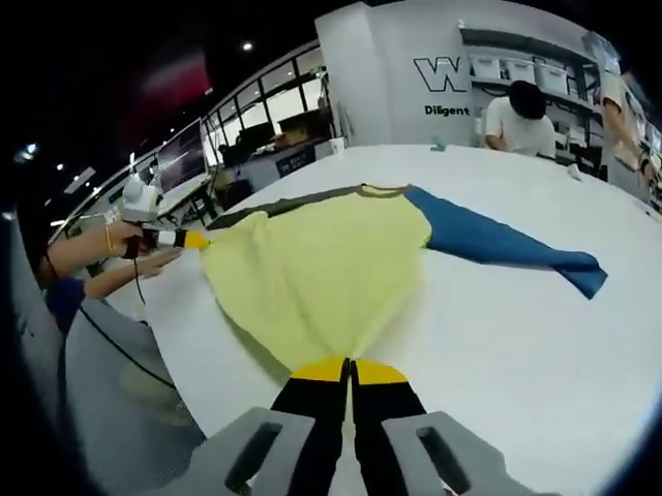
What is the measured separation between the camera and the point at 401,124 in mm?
2256

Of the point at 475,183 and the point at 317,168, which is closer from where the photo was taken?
the point at 475,183

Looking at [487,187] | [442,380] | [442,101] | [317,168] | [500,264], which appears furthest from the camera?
[442,101]

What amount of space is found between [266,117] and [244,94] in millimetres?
960

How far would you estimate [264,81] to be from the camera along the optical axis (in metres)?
3.107

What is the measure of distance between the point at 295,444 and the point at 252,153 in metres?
2.990

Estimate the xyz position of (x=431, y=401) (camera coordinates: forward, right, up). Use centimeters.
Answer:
(13.8, 7.1, -11.3)

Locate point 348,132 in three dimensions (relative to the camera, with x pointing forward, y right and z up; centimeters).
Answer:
(241.1, 6.4, 159.0)

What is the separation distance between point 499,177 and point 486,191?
0.482 ft

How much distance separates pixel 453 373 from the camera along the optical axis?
151 millimetres

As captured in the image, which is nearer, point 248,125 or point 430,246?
point 430,246

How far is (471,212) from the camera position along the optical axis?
339 millimetres

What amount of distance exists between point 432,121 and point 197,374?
284.0 cm

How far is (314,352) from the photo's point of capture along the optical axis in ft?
0.534

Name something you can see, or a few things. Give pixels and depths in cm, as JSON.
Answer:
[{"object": "blue sleeve", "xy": [506, 245], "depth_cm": 25.0}]

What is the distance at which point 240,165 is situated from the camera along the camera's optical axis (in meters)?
2.315

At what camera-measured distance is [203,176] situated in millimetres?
649

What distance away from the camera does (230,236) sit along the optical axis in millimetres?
347
